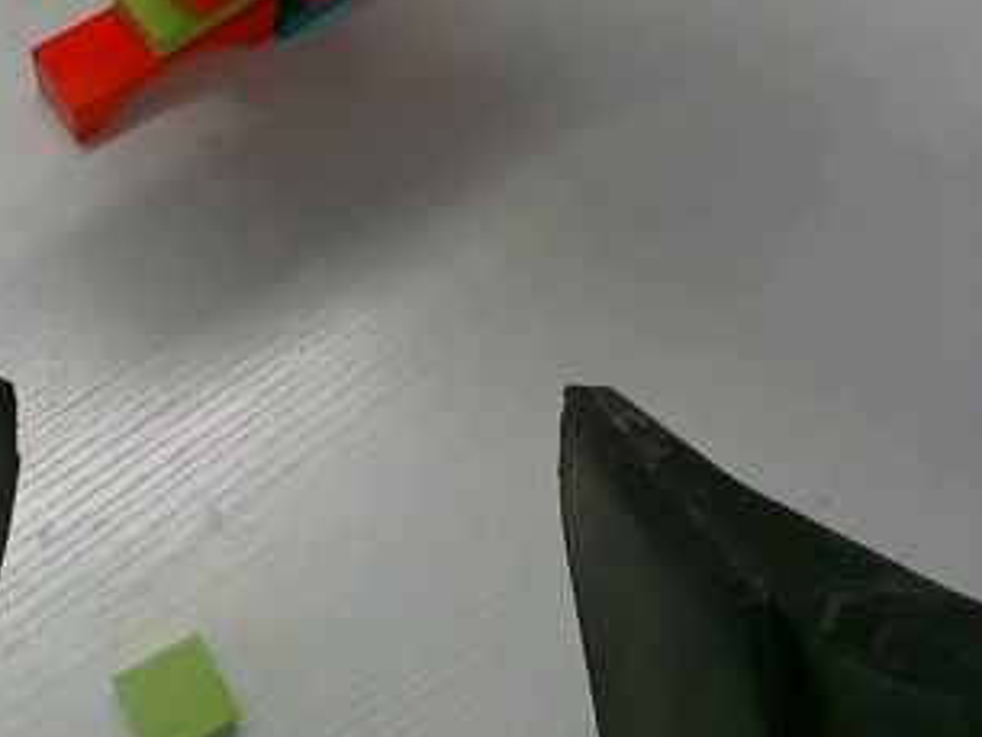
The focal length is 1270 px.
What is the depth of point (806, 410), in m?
0.40
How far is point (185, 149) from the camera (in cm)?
40.5
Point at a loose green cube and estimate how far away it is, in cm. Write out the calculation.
Location: (175, 696)
Opposite edges: (132, 723), (221, 678)
Apparent size = √((221 - 132)² + (723 - 678)²) = 100 px
Actual size ≈ 2.6 cm
Distance = focal length × actual size / apparent size = 1270 × 2.6 / 100 = 33.0 cm
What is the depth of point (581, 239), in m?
0.41
